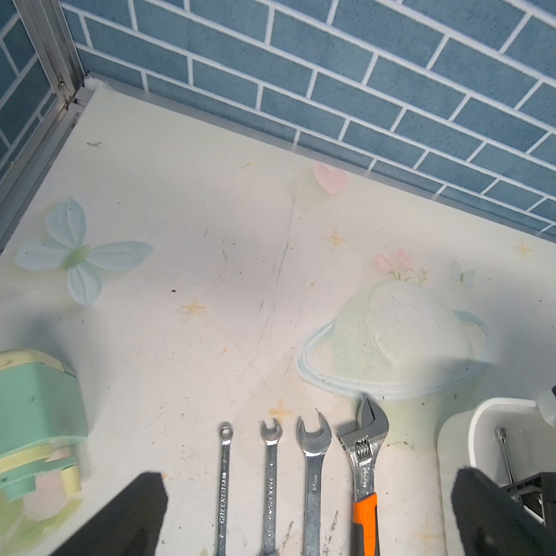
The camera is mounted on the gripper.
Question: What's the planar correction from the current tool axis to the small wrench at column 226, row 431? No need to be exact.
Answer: The alignment correction needed for the small wrench at column 226, row 431 in the end effector's frame is 3 inches left and 6 inches down.

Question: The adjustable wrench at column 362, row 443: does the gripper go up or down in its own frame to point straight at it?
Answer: To aim directly at the adjustable wrench at column 362, row 443, the end effector must shift, in its own frame, down.

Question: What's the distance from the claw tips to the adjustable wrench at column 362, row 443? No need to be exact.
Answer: Straight-line range from the fingertips to the adjustable wrench at column 362, row 443: 10 inches.

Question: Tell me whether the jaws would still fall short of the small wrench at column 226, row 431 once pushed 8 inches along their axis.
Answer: nope

